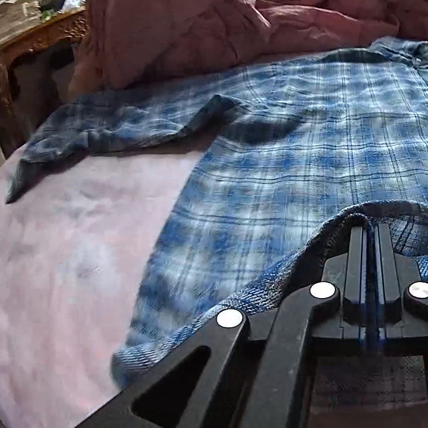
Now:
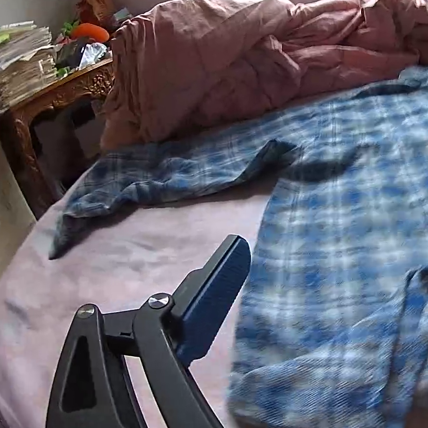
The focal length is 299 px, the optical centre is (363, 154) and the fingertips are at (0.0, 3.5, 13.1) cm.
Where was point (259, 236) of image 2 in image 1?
[181, 193]
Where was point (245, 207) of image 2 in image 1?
[181, 162]
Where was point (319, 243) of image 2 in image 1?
[238, 207]
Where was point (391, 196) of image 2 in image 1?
[324, 167]
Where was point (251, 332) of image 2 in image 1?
[152, 291]
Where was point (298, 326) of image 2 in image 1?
[196, 292]
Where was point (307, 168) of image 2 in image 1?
[248, 128]
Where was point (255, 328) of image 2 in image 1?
[156, 288]
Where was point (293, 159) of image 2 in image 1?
[235, 116]
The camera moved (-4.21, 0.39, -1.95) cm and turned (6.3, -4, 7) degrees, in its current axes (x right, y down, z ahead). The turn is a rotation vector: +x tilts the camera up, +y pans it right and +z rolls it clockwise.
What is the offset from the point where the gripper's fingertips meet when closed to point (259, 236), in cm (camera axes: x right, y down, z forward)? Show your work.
Match in image 1: (181, 193)
Lens distortion: too large to triangulate
Depth by eye: about 24.7 cm
Right of the camera: about -9.3 cm
Down from the camera: about 7.3 cm
From the fingertips = (right, down, depth) - fingertips = (-9.3, 7.3, 24.7) - (0.0, 3.5, 13.1) = (-9.3, 3.8, 11.6) cm
Between the fingers? no
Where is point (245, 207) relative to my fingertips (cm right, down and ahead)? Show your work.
Match in image 1: (181, 162)
Lens distortion: too large to triangulate
Depth by eye: about 30.0 cm
Right of the camera: about -12.7 cm
Down from the camera: about 5.7 cm
From the fingertips = (right, down, depth) - fingertips = (-12.7, 5.7, 30.0) - (0.0, 3.5, 13.1) = (-12.7, 2.2, 16.9) cm
Between the fingers? no
